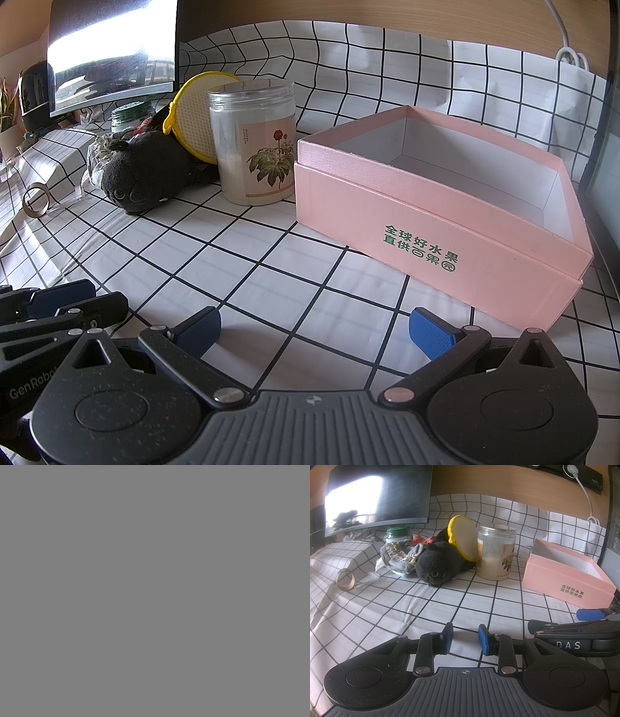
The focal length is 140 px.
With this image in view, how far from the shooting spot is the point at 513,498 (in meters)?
0.358

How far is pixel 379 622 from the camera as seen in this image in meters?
0.164

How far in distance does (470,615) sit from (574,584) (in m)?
0.189

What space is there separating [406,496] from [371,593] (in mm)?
287

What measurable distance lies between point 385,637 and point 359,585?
16.2cm

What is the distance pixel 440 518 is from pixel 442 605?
0.344 meters

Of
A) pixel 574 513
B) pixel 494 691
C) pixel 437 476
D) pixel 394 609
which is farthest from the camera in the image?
pixel 437 476

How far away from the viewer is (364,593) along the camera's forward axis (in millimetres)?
215

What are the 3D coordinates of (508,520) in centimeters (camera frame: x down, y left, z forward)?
(-21.3, -12.6, 37.6)

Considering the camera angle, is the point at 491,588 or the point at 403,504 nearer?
the point at 491,588

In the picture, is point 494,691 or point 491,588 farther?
point 491,588

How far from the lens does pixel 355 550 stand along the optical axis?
0.313 meters

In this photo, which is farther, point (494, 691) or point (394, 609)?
point (394, 609)

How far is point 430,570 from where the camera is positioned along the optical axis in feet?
0.689

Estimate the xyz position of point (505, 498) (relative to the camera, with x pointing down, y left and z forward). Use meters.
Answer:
(-0.290, -0.125, 0.365)

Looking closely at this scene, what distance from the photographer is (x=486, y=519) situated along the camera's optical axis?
1.300 feet

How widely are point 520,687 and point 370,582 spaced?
0.295 metres

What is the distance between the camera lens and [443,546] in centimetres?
22.7

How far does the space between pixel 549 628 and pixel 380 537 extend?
0.594 m

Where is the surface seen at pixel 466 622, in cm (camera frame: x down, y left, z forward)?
(3.7, -0.1, 17.9)

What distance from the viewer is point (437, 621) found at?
0.178m

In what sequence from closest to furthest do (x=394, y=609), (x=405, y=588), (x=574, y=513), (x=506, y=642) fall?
(x=506, y=642) → (x=394, y=609) → (x=405, y=588) → (x=574, y=513)

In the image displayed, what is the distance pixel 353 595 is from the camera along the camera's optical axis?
20.5 cm
